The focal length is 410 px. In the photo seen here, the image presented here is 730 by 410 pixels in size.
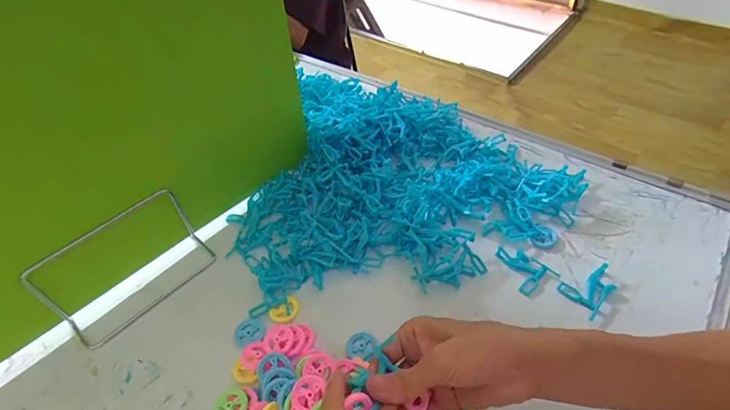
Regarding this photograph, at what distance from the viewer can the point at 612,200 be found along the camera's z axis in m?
0.499

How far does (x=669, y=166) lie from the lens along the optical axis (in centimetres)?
125.5

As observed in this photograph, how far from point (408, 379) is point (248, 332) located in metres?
0.196

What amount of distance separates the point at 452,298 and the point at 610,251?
0.184 metres

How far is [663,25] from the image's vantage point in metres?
1.661

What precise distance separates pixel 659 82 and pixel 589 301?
1.492 m

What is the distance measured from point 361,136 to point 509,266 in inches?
9.56

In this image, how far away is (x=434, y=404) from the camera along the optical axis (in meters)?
0.307

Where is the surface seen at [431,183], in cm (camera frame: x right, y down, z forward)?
(8.2, -2.6, 50.6)

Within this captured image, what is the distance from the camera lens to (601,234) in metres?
0.463

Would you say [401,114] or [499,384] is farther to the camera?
[401,114]

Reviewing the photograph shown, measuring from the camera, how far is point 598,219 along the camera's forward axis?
48.0 centimetres

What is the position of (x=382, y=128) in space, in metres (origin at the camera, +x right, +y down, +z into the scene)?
(0.024, -0.103, 0.551)

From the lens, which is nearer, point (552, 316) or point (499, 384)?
point (499, 384)

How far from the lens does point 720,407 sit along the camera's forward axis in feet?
0.958

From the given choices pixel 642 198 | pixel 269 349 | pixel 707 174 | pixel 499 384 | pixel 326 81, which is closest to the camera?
pixel 499 384

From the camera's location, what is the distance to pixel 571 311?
400 millimetres

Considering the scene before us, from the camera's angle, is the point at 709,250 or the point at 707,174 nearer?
the point at 709,250

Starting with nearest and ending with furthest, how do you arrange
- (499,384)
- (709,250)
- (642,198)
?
(499,384) → (709,250) → (642,198)

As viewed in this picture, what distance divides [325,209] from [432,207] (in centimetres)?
12.5

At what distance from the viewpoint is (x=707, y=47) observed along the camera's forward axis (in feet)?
5.140

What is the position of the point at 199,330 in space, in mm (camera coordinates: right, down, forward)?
(-165, 126, 414)

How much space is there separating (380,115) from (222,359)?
1.148ft
